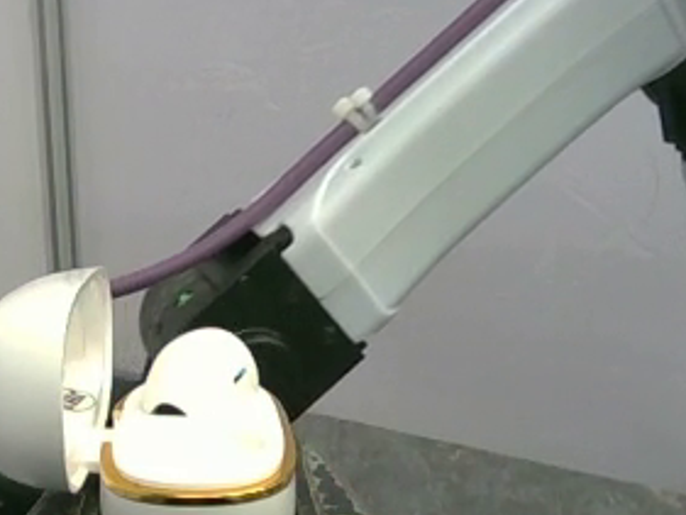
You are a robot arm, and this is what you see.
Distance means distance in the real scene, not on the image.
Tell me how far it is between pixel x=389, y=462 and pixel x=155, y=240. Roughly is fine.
14 in
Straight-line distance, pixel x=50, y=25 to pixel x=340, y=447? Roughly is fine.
21 in
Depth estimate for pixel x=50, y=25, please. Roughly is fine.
40 in
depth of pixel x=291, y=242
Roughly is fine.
13 in
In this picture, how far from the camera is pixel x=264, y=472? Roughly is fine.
4 in
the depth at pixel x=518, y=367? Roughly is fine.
35 in
